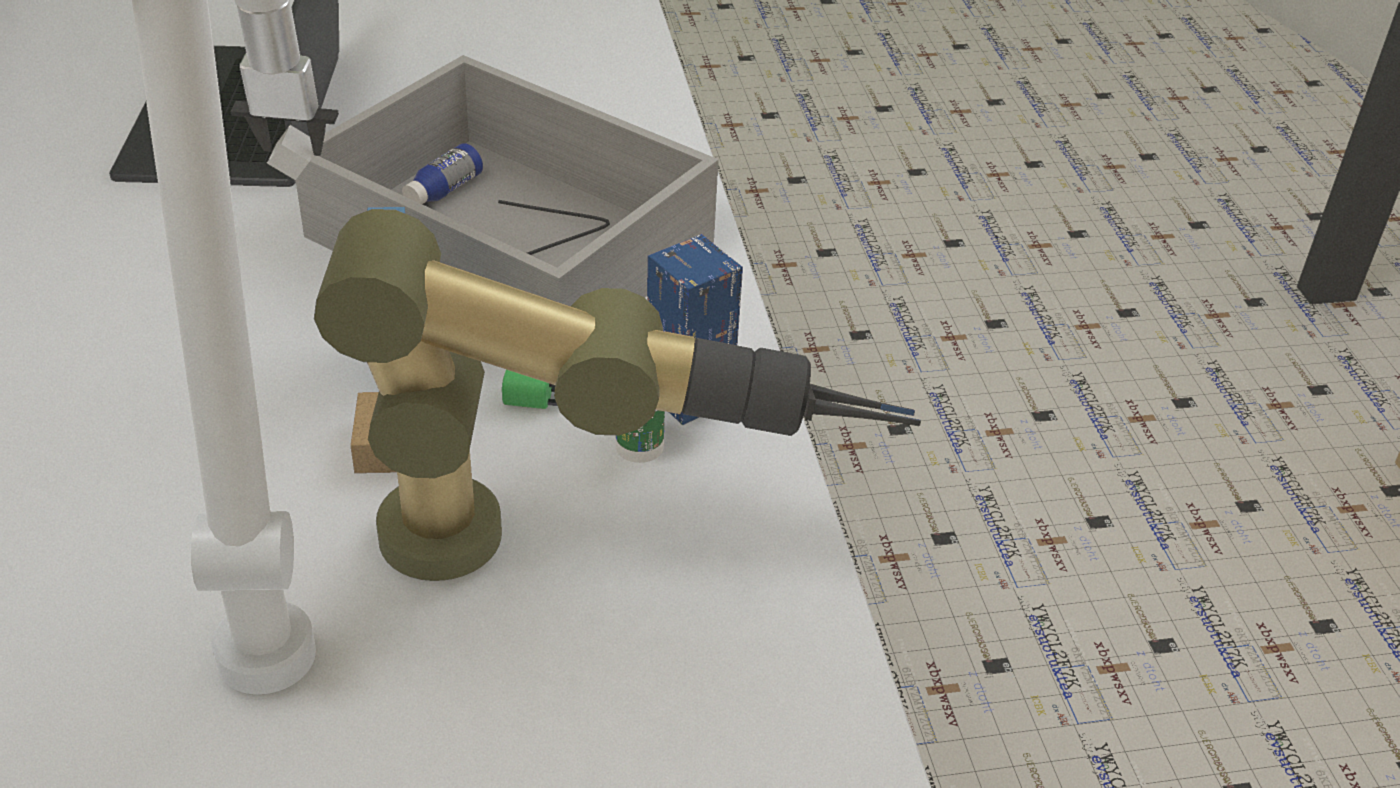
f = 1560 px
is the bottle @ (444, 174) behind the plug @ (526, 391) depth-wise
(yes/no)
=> Yes
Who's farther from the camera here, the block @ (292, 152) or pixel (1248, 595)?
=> I'd go with pixel (1248, 595).
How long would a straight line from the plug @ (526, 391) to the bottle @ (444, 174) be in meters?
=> 0.42 metres
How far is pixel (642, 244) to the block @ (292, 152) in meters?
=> 0.41 metres
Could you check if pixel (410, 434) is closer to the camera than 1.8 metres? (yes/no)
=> Yes
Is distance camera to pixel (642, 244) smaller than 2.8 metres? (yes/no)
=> Yes
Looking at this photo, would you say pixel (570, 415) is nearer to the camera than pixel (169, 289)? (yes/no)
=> Yes
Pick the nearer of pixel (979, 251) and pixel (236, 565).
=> I'd say pixel (236, 565).
